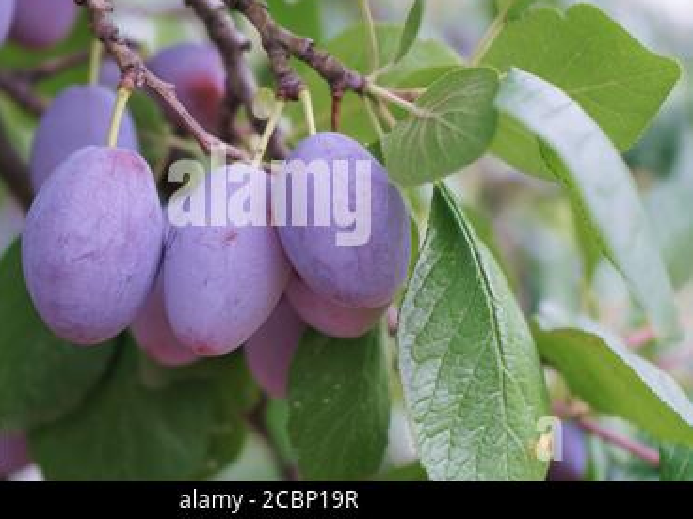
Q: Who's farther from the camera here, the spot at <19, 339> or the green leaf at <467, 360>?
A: spot at <19, 339>
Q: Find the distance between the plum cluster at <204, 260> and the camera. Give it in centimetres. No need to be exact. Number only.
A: 43
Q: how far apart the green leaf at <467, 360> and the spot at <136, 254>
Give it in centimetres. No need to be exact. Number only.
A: 8
